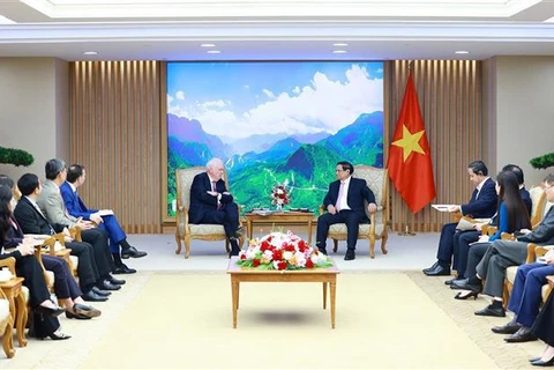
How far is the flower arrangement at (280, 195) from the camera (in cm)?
1539.8
